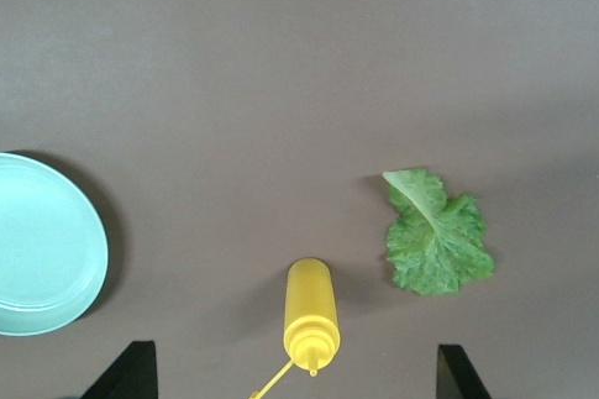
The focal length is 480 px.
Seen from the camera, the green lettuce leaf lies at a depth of 515 millimeters.
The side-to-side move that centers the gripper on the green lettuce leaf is 125 millimeters right.
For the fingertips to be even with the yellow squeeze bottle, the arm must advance 217 millimeters.
